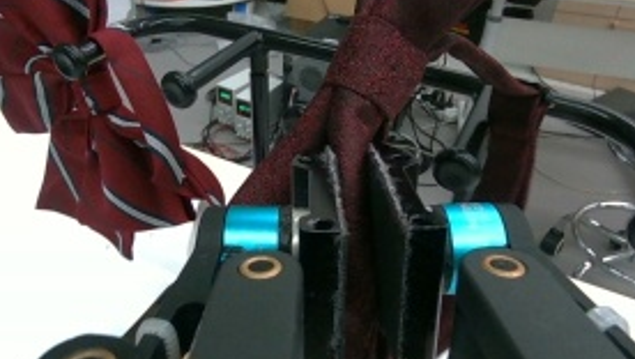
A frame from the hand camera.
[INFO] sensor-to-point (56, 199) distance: 0.250 m.
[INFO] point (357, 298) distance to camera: 0.092 m.
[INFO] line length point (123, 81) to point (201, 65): 0.037 m.
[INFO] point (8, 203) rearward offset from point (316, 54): 0.201 m.
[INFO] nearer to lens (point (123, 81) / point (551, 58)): Point (123, 81).
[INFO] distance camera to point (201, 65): 0.164 m.
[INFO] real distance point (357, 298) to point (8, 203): 0.388 m.
